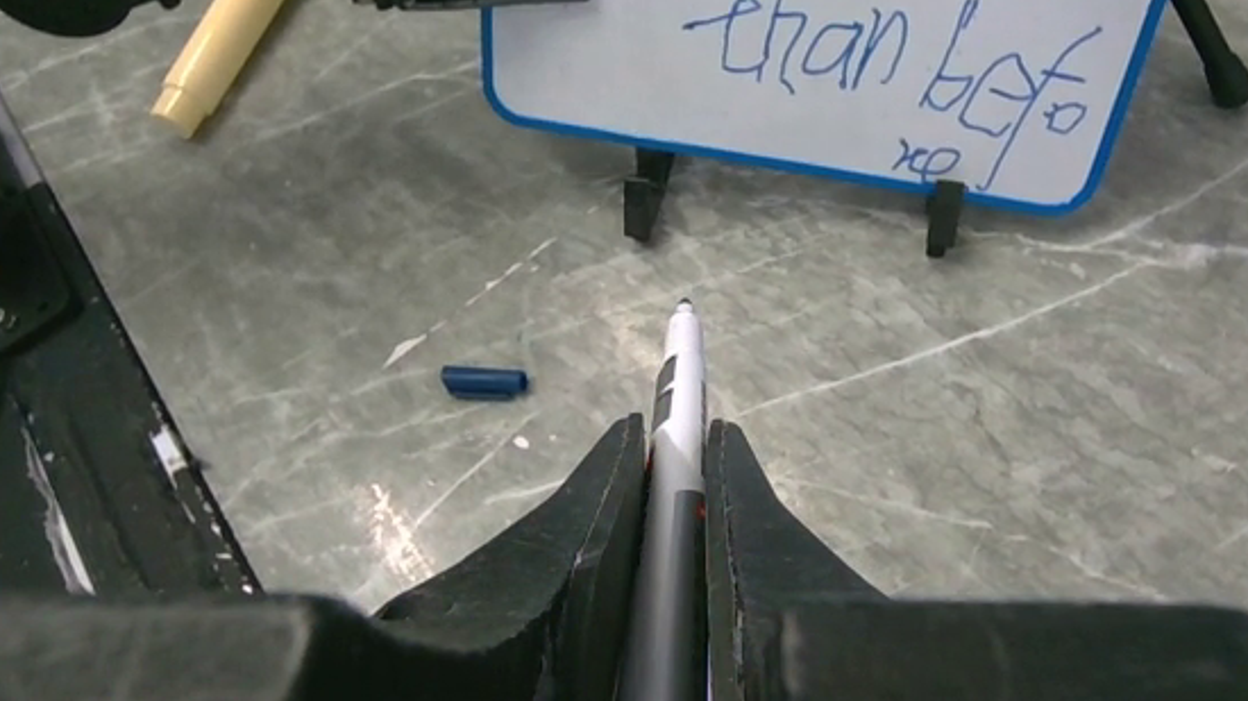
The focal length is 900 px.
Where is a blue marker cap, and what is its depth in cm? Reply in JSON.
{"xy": [482, 384], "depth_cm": 43.4}
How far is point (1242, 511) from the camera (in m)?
0.364
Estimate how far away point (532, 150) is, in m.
0.508
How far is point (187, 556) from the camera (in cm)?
42.2
